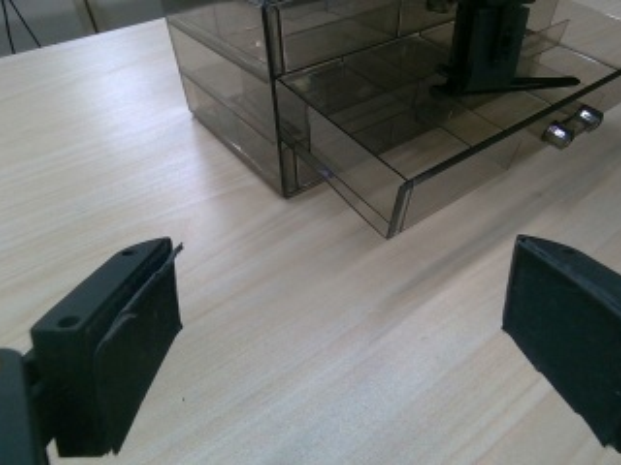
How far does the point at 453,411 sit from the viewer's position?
0.517 feet

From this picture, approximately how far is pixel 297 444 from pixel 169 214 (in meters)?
0.14

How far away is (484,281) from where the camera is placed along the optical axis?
199mm

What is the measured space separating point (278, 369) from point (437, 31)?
20.1cm

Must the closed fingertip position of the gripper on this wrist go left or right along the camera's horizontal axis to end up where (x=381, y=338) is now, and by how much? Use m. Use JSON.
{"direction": "right", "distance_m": 0.023}

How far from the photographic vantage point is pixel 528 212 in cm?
23.2

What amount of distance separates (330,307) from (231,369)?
0.167 ft

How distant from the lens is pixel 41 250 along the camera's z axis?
0.721 feet

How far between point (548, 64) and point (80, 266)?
334 millimetres

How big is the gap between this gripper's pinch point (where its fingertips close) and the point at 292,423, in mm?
78

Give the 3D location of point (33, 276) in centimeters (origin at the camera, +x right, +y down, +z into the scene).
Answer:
(-13.9, 2.2, 20.8)

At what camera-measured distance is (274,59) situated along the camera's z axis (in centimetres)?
18.5

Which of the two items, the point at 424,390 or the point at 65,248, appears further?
the point at 65,248

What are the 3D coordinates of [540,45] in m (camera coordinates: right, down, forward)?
(0.165, -0.135, 0.304)

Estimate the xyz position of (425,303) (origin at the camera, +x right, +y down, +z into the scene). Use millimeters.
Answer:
(52, 32, 192)

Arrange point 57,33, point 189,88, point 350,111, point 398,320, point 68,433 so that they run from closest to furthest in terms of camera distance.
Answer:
point 68,433, point 398,320, point 350,111, point 189,88, point 57,33

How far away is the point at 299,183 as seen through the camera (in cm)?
24.1

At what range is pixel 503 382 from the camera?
0.540ft

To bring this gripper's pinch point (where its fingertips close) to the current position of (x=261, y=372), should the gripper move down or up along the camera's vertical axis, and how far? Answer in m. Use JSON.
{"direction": "down", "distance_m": 0.049}

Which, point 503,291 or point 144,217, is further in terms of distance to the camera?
point 144,217

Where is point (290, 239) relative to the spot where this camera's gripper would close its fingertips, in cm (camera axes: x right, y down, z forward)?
(-1.8, -0.4, 10.8)

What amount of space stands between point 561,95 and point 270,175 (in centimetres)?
22.9

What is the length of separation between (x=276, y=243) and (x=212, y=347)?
0.07m

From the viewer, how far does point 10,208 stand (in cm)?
24.4

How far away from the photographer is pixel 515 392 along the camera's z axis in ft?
0.53

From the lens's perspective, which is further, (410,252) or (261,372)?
(410,252)

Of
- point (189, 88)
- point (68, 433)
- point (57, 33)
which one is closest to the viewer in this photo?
point (68, 433)
